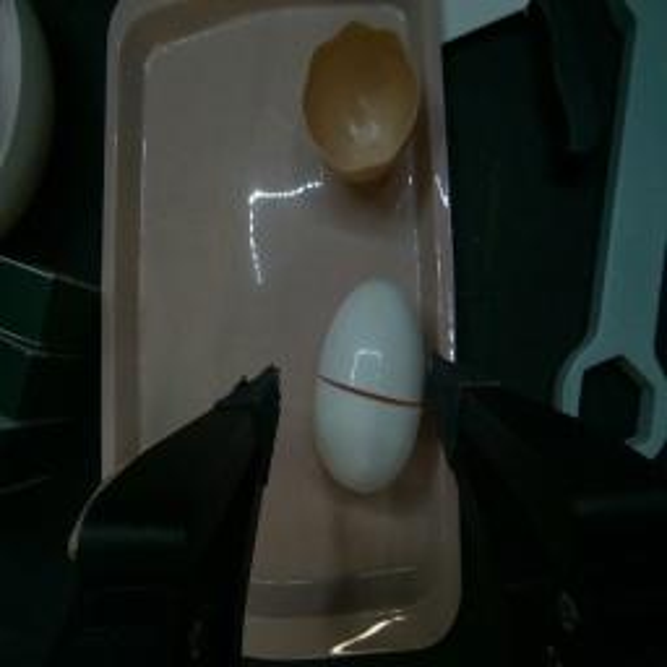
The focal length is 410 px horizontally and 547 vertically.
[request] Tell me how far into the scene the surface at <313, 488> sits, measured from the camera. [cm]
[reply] Estimated at 16.1 centimetres.
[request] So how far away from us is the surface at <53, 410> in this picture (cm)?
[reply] Somewhere near 16.1 centimetres.
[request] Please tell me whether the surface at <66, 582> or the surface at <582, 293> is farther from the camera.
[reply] The surface at <66, 582>.
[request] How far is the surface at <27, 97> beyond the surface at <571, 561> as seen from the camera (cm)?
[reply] That's about 9.4 centimetres.
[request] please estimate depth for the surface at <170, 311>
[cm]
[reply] It's 17.7 centimetres away.
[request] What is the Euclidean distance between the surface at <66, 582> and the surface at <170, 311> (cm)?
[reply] Somewhere around 10.2 centimetres.
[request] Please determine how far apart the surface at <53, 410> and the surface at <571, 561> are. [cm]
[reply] Just about 17.8 centimetres.
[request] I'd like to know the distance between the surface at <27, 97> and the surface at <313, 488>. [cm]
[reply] The distance is about 16.7 centimetres.
